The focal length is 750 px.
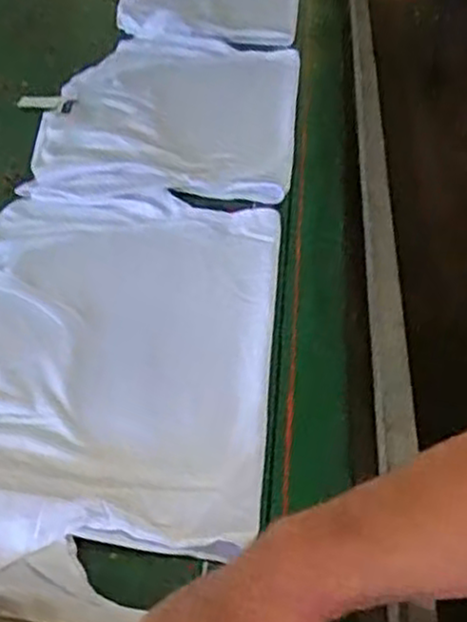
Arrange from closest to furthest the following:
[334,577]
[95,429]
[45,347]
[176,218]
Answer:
[334,577], [95,429], [45,347], [176,218]

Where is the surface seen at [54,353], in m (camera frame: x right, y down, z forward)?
(-0.189, 0.045, 0.781)

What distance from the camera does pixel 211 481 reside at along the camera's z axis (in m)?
0.67

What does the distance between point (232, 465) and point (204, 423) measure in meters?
0.06

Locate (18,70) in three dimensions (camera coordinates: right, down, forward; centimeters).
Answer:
(-44.4, -49.5, 154.5)

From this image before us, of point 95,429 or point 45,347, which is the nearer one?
point 95,429

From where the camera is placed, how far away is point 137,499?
0.64m

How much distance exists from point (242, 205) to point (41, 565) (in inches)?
22.44

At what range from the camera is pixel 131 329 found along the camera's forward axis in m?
0.81

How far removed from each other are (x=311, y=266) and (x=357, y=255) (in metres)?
0.07

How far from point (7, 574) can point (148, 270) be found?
410mm

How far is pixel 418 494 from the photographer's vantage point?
0.42 meters

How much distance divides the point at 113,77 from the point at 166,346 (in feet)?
2.19

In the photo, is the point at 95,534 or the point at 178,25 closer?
the point at 95,534

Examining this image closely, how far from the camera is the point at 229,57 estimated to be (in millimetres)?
1387

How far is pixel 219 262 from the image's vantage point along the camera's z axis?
914mm

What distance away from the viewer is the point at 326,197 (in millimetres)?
1073

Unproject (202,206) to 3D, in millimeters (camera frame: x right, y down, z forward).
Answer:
(-43, -139, 1011)

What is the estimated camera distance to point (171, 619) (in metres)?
0.40

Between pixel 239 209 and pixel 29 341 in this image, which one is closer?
pixel 29 341

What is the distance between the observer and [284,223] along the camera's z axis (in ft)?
3.33

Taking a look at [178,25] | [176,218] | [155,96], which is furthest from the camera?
[178,25]

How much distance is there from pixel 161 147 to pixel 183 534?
666mm
